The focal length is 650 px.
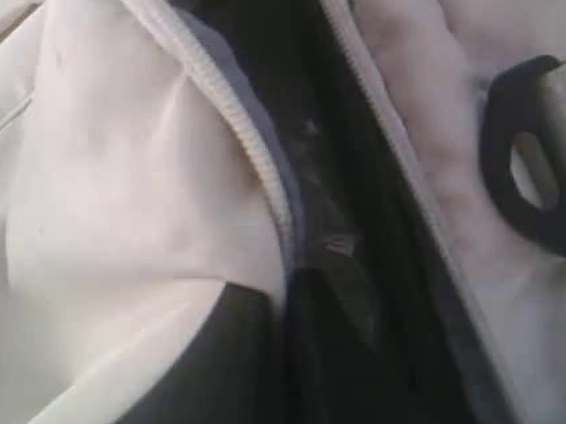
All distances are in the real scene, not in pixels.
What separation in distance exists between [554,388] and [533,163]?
0.054m

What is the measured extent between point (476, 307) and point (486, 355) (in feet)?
0.036

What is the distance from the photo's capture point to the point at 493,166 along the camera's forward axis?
0.164 meters

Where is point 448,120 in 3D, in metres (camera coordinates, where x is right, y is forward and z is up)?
(0.042, 0.166, 0.023)

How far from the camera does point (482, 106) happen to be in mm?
170

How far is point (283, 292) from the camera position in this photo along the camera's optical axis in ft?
0.347

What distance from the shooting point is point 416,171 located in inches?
6.40

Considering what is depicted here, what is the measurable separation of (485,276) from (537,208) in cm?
2.2

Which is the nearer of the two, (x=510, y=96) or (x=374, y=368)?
(x=374, y=368)

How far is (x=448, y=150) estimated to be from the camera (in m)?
0.166

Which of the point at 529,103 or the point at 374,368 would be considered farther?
the point at 529,103

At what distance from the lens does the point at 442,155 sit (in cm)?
16.6

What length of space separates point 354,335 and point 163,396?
0.029m

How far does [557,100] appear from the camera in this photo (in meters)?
0.164

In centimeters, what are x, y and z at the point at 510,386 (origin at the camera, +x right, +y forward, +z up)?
(5.2, 15.5, -3.9)

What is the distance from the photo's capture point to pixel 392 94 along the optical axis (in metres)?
0.170

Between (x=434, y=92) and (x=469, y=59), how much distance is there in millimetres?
17

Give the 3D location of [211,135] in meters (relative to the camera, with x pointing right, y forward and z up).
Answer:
(-0.013, 0.115, 0.014)

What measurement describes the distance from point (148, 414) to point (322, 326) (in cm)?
3.1

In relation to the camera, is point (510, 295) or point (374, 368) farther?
point (510, 295)

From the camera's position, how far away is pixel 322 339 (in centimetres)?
9.3
